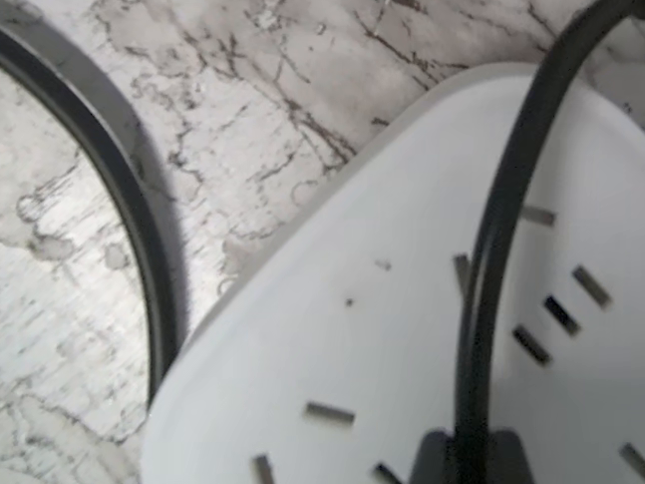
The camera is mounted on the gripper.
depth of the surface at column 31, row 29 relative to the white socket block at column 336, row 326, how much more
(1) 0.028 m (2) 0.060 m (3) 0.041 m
1
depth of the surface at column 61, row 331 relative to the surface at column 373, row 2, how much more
0.027 m
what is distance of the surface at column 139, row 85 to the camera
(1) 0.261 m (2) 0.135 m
2
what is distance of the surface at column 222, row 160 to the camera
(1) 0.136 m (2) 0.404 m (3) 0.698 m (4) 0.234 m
1
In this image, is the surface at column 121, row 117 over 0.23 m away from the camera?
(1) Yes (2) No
2
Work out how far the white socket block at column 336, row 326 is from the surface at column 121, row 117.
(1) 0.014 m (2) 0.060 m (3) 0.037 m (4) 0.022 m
2
